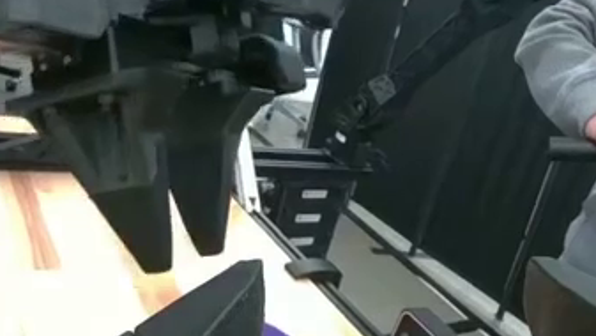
[request] Tell me the distance from the viewpoint to point (448, 170). Use cm.
[reply] 278.4
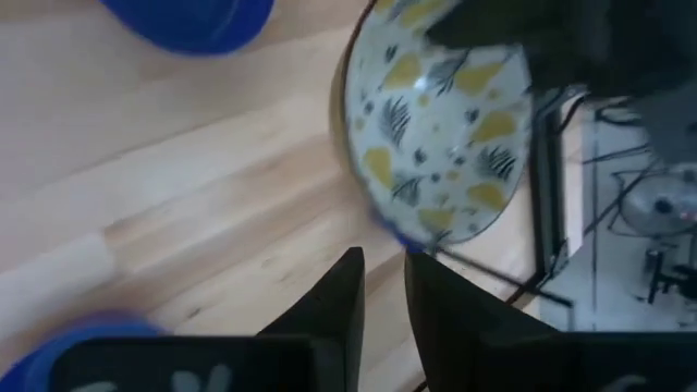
[request] Tell me the distance from the viewpoint to point (524, 22). Use cm.
[reply] 15.3
